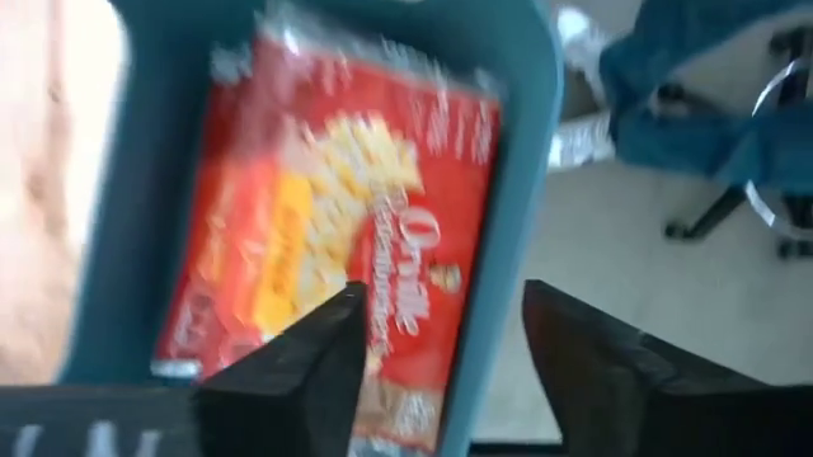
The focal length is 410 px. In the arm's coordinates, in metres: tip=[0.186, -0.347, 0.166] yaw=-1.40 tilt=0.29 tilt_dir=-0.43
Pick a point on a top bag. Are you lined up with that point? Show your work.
Top bag: at (343, 229)
Spot straight below the gripper: (406, 259)
Gap right in the picture ~ -0.026 m
Gap up in the picture ~ 0.013 m
Picture right, in the arm's axes = (cos(yaw), sin(yaw)) = (cos(-1.40), sin(-1.40)) = (0.170, -0.985)
Picture up, in the arm's axes = (-sin(yaw), cos(yaw)) = (0.985, 0.170)
Move = gap right * picture right + gap up * picture up = -0.026 * (0.170, -0.985) + 0.013 * (0.985, 0.170) = (0.008, 0.028) m
Goal = tip + move = (0.186, -0.347) + (0.008, 0.028) = (0.194, -0.319) m
Length of the move = sqrt(0.008**2 + 0.028**2) = 0.029 m
Lined up (within 0.02 m)? 0.029 >= 0.02, so no
